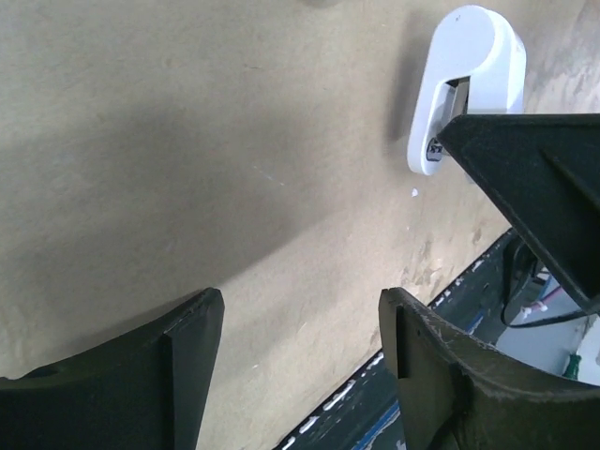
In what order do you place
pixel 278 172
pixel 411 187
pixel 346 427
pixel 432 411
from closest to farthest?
pixel 432 411, pixel 278 172, pixel 411 187, pixel 346 427

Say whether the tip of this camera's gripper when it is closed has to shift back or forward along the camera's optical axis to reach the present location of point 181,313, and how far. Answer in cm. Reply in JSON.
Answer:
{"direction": "back", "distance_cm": 3.3}

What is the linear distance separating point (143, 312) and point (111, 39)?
3.27 inches

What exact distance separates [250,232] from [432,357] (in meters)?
0.088

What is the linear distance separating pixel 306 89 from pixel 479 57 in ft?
0.215

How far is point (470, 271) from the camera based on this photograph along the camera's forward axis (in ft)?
1.009

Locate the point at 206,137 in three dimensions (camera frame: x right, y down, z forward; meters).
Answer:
(-0.030, -0.028, 0.133)

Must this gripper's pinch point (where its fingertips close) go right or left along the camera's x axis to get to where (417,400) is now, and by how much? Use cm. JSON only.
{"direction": "right", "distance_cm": 2.8}

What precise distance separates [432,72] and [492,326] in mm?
291

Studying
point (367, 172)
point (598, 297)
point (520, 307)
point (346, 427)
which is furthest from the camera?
point (520, 307)

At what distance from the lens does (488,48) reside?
143mm

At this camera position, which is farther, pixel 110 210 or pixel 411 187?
pixel 411 187

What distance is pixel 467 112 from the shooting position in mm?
153

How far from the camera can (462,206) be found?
268 mm

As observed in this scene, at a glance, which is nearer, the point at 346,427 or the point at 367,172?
the point at 367,172

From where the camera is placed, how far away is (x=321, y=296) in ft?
0.650

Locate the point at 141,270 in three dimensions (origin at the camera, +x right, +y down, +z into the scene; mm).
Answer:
(-51, 15, 133)

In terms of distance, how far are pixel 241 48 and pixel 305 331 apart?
0.130m

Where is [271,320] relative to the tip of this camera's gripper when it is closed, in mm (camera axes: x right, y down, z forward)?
(-15, 16, 32)

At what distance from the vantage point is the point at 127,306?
13.4cm

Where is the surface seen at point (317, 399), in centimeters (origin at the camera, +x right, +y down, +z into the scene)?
(1.0, 9.8, 22.5)

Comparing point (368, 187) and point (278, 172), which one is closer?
point (278, 172)

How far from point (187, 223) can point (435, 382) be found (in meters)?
0.092

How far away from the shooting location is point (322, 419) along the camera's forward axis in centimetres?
23.1

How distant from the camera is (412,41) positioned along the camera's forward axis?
18.2 centimetres

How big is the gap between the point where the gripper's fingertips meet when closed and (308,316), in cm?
5.2

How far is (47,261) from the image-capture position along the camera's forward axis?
0.114 meters
